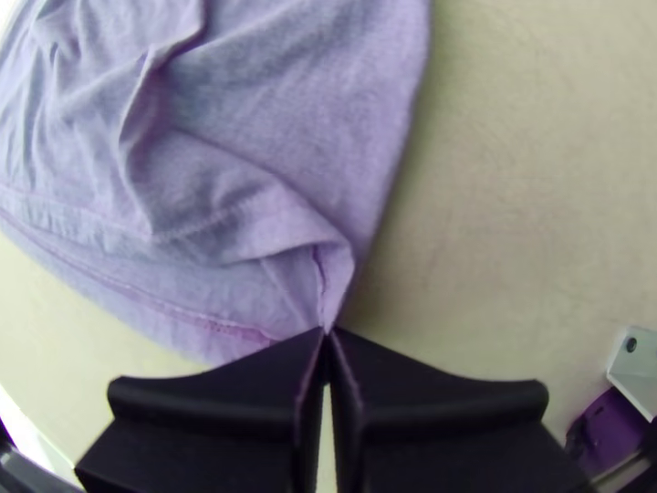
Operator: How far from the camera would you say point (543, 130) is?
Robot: 0.095 m
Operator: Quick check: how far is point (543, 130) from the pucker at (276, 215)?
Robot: 0.109 m
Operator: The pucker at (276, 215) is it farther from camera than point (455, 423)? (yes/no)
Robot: yes
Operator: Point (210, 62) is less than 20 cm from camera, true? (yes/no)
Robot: yes
